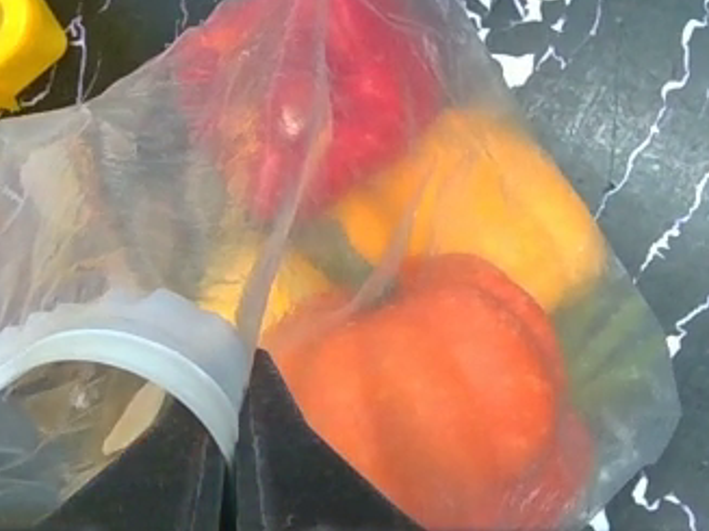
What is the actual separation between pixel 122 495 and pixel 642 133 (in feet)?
1.06

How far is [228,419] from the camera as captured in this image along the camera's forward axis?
0.373ft

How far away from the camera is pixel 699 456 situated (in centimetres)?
37.3

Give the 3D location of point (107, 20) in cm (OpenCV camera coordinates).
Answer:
(-11.5, -11.3, 42.1)

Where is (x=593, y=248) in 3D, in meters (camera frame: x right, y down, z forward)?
(0.090, -0.007, 0.373)

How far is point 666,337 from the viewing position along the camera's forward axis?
0.37 metres

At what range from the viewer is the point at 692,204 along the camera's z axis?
14.62 inches

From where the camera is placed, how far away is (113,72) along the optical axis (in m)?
0.42

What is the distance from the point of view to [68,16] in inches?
16.76

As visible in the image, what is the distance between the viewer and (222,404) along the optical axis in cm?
11.9

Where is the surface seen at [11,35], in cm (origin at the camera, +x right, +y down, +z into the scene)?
(-13.9, -9.3, 36.4)

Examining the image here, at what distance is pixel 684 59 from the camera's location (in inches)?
14.58

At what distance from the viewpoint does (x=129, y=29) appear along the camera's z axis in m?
0.42

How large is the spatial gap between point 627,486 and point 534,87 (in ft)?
0.52
